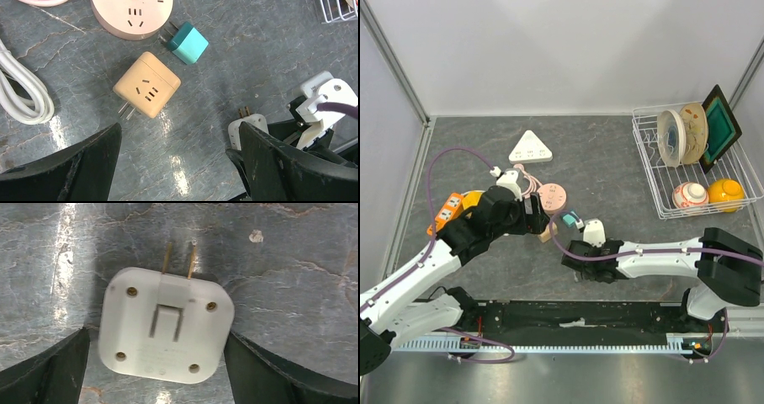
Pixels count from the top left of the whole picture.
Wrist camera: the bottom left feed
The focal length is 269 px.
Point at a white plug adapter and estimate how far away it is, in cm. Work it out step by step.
Pixel: (165, 329)
Opposite edges: (102, 304), (232, 323)
Span in pixels = sqrt((232 - 102)^2 + (323 - 304)^2) = 131 px
True span: about 6.5 cm
Depth = focal length * true span / span in pixels = 269 * 6.5 / 131 = 13.3 cm
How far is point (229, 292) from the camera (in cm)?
14.7
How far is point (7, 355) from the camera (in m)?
0.157
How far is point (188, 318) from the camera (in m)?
0.132
